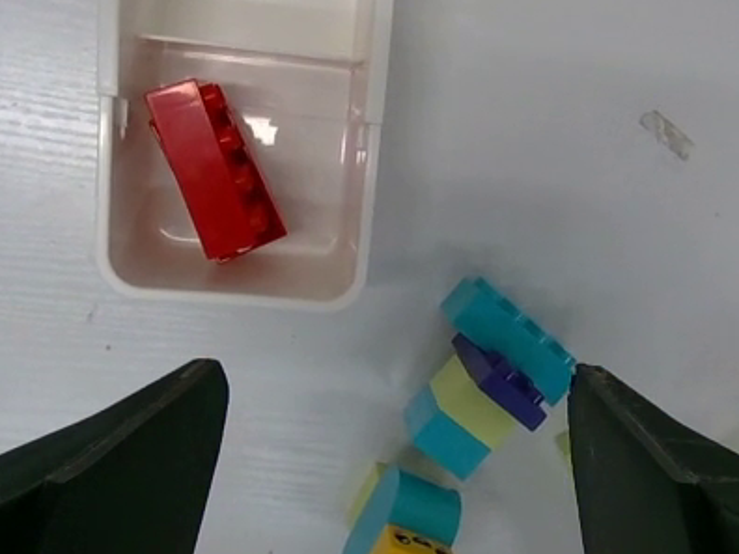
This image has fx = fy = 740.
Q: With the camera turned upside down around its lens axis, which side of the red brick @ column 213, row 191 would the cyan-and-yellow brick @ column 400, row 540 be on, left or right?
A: left
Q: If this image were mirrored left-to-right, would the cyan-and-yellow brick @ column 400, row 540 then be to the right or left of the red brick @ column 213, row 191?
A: left
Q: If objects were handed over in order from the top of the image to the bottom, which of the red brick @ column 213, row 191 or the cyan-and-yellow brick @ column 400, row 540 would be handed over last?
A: the cyan-and-yellow brick
